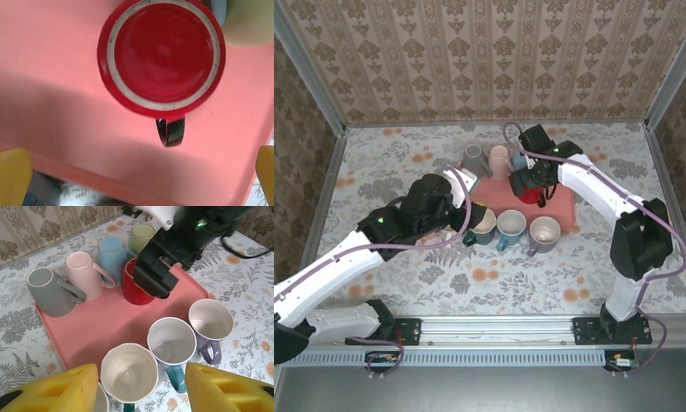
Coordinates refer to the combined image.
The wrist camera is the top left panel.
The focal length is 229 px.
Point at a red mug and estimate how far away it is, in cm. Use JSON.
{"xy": [161, 48], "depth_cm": 14.0}
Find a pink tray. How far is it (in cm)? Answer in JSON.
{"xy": [28, 77], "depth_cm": 21.6}
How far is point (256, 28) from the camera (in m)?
0.169
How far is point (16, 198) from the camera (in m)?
0.084
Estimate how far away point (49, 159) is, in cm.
21.8
